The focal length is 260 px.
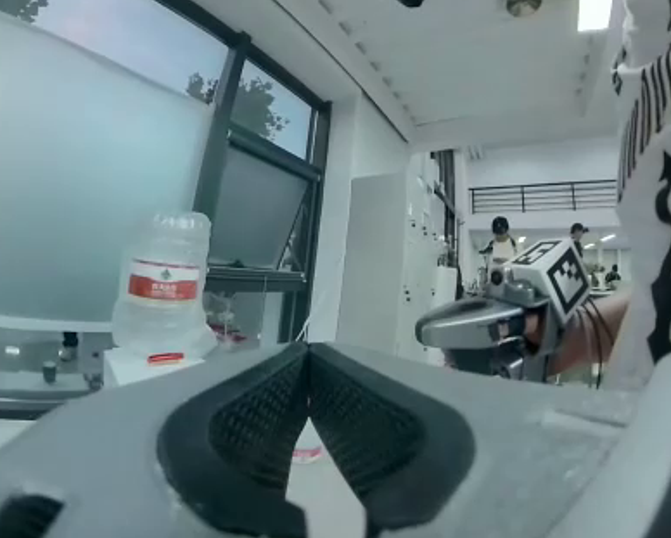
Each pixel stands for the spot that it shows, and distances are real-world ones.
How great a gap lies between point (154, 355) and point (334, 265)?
1327 mm

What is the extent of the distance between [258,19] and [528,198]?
7.836 meters

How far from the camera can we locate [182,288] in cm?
67.2

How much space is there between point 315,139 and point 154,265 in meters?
1.741

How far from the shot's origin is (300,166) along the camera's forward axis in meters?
1.724

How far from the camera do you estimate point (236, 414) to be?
0.221ft

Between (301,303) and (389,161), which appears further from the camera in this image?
(389,161)

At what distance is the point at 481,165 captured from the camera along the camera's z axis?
693.9 centimetres

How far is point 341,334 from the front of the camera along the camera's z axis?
70.38 inches

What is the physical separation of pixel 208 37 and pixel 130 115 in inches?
29.08

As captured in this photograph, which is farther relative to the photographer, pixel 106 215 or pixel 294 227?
pixel 294 227

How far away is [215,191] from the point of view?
1226 millimetres

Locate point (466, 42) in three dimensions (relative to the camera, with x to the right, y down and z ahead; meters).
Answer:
(1.030, -1.606, 1.398)

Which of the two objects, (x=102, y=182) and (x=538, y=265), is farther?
(x=102, y=182)

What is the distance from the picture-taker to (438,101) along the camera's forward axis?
2.196 metres

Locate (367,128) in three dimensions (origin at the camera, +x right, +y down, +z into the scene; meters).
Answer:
(0.290, -1.160, 1.982)

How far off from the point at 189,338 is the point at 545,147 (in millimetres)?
8952

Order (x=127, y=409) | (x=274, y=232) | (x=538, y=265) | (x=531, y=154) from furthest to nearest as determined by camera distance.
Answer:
(x=531, y=154), (x=274, y=232), (x=538, y=265), (x=127, y=409)

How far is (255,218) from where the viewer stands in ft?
5.336

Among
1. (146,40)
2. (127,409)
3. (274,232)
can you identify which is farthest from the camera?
(274,232)

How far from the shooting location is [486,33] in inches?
50.34

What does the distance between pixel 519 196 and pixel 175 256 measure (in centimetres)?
826.3

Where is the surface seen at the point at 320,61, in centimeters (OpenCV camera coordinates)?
(-7.3, -143.7, 146.3)
